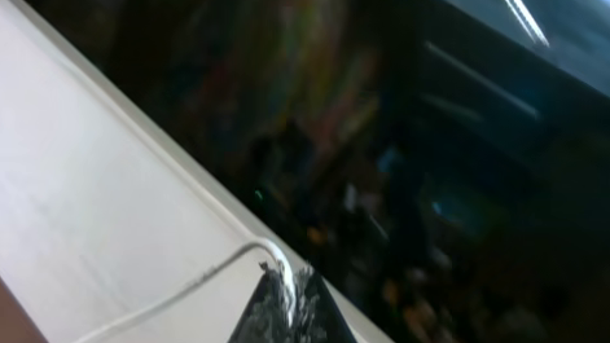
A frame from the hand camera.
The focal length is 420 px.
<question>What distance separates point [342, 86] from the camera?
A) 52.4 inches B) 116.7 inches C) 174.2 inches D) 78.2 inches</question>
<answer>D)</answer>
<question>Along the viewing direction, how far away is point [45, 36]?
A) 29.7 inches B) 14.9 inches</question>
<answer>A)</answer>
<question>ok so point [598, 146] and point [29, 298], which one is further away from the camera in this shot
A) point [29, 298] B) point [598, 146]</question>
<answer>B)</answer>
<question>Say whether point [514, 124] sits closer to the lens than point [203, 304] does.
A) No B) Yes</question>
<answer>A)</answer>
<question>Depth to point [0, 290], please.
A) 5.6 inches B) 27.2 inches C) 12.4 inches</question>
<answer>B)</answer>
